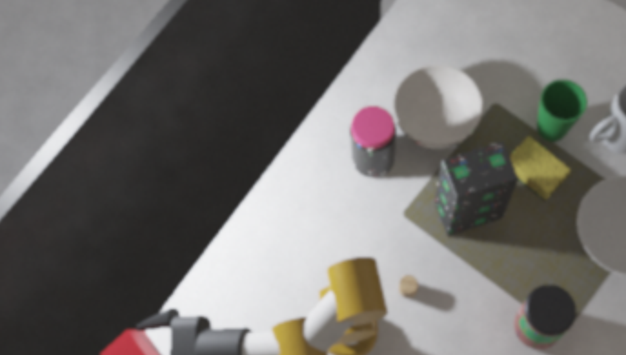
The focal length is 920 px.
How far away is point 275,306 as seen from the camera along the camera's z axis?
139.2 centimetres

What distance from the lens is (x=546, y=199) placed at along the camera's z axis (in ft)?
4.659

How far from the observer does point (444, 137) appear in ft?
4.826

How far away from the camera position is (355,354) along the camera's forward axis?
1.322 m

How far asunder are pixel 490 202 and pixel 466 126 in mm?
185

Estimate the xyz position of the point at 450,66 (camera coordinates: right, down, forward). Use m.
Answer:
(0.221, -0.179, 1.467)

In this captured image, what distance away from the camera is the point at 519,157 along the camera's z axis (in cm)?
141.8

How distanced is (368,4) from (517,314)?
3.016 feet

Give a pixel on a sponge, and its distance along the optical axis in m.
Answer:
(537, 168), 1.410 m

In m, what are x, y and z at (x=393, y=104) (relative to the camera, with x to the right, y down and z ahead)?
(0.128, -0.115, 1.448)

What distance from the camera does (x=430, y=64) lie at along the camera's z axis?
57.88 inches

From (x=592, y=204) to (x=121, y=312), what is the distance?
0.892m

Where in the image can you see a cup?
[563, 106]

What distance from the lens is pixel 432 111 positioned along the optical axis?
4.890 feet

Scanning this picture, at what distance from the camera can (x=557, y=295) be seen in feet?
4.120
